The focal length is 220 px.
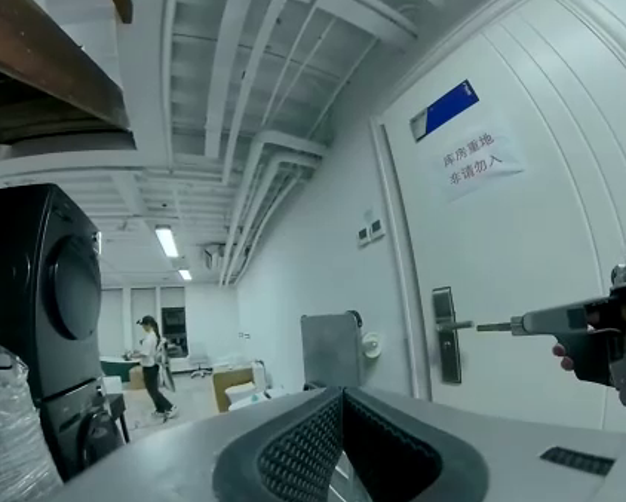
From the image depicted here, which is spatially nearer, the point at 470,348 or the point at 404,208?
the point at 470,348

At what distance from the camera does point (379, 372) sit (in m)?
0.974

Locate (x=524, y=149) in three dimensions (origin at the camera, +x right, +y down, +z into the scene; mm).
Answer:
(578, -309, 452)

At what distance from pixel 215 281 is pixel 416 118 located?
439.8 cm

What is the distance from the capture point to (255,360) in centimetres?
346.7

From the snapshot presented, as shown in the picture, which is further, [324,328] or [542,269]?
[324,328]

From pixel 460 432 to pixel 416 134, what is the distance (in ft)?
3.271

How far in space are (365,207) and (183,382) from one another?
5.248m

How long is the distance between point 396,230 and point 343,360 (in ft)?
2.079

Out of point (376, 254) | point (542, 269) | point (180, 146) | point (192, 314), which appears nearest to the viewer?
point (542, 269)

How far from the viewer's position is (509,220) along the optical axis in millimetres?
498

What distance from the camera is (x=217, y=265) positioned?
388.4 cm

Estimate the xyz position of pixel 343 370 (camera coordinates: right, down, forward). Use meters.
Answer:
(0.133, 0.550, 0.936)

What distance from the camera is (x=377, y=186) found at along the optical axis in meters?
1.072

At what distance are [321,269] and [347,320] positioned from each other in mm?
657

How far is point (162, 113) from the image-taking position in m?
1.156

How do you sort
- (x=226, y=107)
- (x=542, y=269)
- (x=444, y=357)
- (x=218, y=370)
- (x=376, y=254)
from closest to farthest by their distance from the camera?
(x=542, y=269) → (x=444, y=357) → (x=376, y=254) → (x=226, y=107) → (x=218, y=370)

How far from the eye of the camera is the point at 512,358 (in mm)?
439

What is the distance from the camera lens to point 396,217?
36.37 inches

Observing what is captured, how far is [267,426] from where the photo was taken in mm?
64

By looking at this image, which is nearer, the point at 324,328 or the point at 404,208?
the point at 404,208

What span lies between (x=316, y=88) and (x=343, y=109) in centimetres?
23.5

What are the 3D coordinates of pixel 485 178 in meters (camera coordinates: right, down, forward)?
(0.518, -0.236, 0.563)
